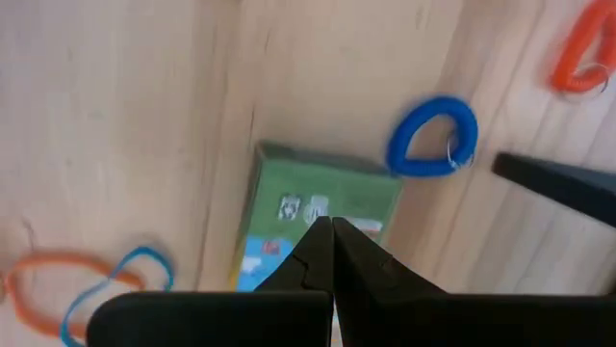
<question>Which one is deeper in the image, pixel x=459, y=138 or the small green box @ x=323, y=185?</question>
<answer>pixel x=459, y=138</answer>
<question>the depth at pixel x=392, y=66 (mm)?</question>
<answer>164</answer>
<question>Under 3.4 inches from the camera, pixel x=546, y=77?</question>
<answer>Nope</answer>
